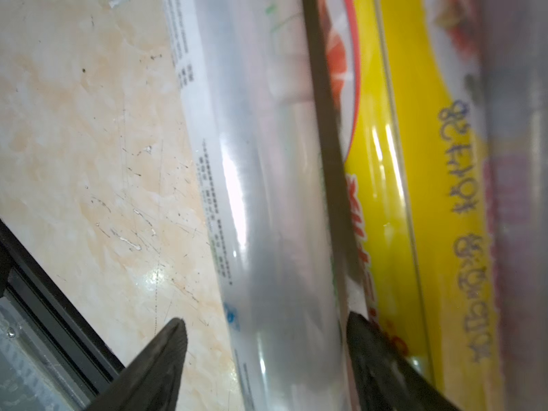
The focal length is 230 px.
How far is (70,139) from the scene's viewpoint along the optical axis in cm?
14.9

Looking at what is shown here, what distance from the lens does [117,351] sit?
0.185 meters

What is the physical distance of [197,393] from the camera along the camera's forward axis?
168 millimetres

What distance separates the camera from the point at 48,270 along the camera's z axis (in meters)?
0.189

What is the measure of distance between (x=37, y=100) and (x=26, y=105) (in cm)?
1.4

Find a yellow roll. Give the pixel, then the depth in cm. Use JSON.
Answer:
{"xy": [407, 214], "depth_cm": 6.8}

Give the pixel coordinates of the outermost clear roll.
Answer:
[264, 178]

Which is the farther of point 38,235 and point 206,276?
point 38,235

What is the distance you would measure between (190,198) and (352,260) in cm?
9.3

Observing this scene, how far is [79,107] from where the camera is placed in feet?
0.462

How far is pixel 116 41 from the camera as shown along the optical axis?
12.3 centimetres

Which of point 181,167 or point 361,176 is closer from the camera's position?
point 361,176

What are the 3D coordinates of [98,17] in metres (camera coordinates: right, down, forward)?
(-0.100, -0.099, 0.123)

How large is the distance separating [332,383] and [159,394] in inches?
2.21

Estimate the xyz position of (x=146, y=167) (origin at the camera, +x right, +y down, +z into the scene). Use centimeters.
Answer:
(-7.8, -2.2, 13.7)

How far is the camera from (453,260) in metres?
0.068

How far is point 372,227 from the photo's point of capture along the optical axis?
75mm

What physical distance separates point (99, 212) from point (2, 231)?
126 millimetres

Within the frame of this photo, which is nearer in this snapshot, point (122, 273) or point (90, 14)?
point (90, 14)
